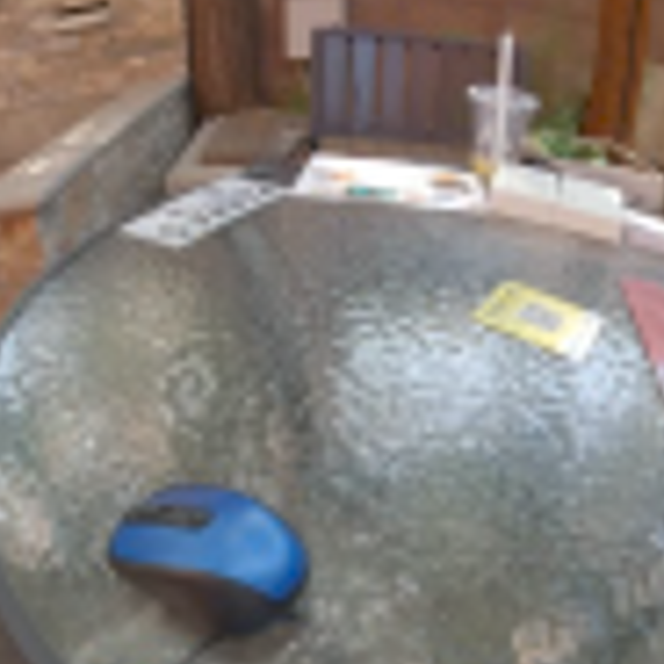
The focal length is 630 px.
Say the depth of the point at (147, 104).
2.5 m

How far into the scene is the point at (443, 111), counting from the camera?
1.3 m

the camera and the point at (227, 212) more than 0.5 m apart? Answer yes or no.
yes

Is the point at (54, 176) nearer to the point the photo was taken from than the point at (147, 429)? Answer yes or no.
no

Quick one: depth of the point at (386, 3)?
3.1 m

